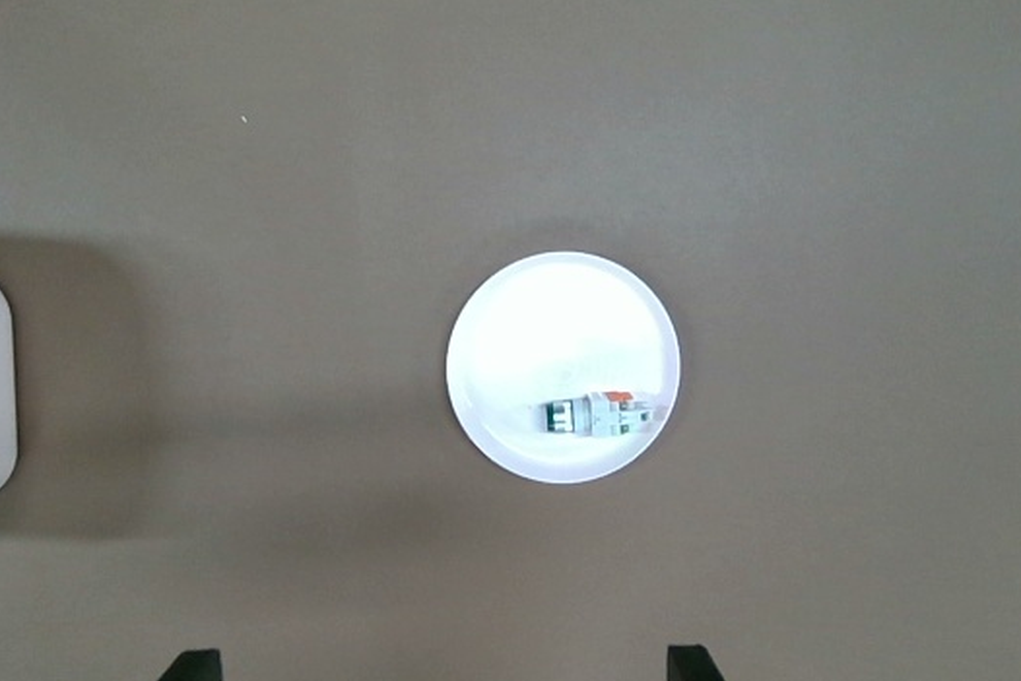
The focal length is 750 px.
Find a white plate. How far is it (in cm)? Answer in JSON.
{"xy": [561, 324], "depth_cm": 60.5}
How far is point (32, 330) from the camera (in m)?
0.619
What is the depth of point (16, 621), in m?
0.656
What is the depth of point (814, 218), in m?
0.591
